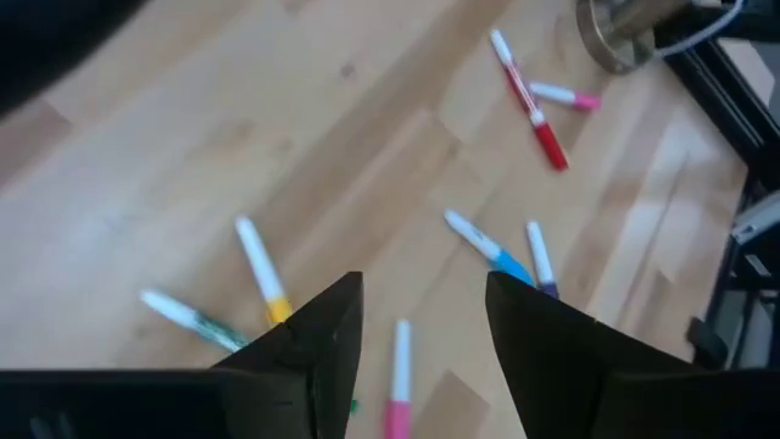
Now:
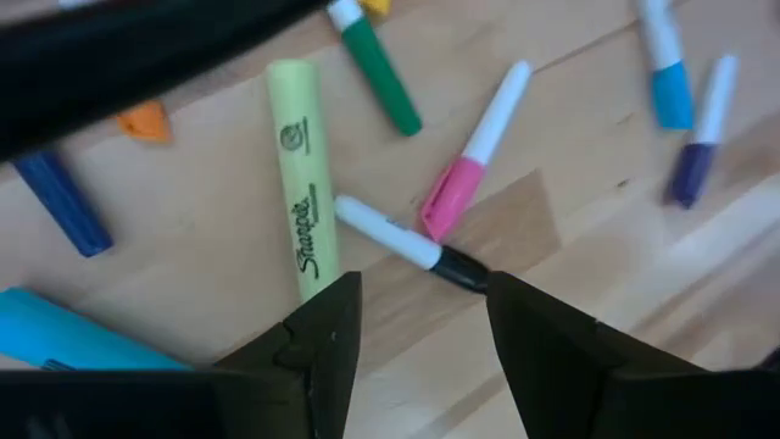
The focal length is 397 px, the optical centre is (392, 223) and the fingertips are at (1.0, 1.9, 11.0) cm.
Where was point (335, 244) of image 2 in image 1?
out of view
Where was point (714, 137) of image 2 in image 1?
[551, 275]
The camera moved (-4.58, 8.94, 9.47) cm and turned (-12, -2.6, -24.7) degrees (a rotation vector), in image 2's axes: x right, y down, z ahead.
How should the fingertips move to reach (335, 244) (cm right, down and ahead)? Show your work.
Same point in image 1: out of view, so can't triangulate
Estimated depth ≈ 15.3 cm
Right of the camera = (x - centre x) * depth / focal length = (335 - 392) * 15.3 / 397 = -2.2 cm
Down from the camera = (y - centre y) * depth / focal length = (244 - 223) * 15.3 / 397 = 0.8 cm
From the fingertips = (right, down, depth) - fingertips = (-2.2, 0.8, 15.3) - (1.0, 1.9, 11.0) = (-3.2, -1.1, 4.3) cm
Between the fingers? no
